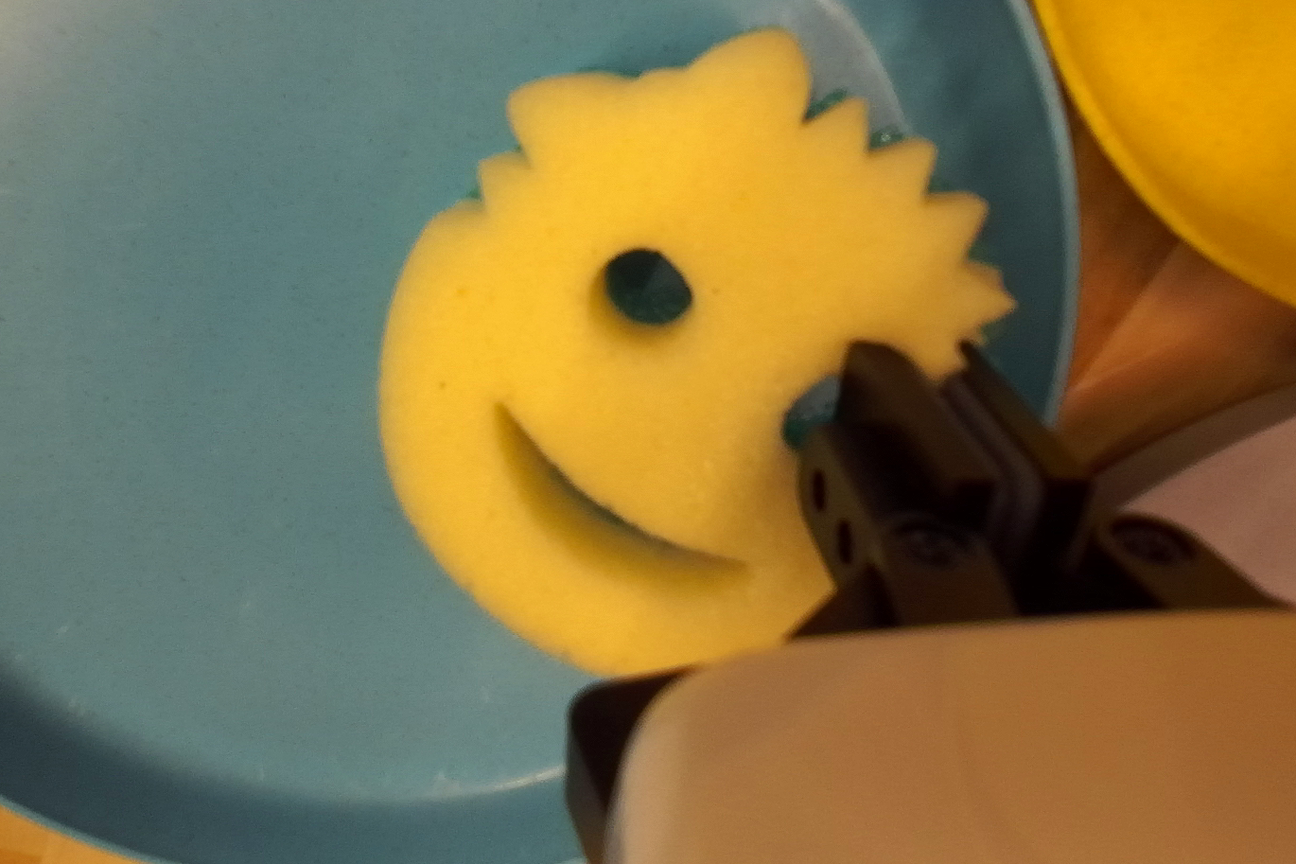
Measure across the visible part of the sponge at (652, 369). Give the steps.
Physical size ≈ 9.4 cm
Edge pixels: (495, 616), (816, 114)
Size in the image = sqrt((816 - 495)^2 + (616 - 114)^2) = 596 px
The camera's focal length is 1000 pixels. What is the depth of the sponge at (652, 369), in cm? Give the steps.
Depth = focal length * physical size / size in the image = 1000 * 9.4 / 596 = 15.8 cm
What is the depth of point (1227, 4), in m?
0.178
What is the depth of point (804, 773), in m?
0.069
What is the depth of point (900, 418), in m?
0.131
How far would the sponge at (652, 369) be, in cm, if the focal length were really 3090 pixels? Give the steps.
Depth = focal length * physical size / size in the image = 3090 * 9.4 / 596 = 48.7 cm
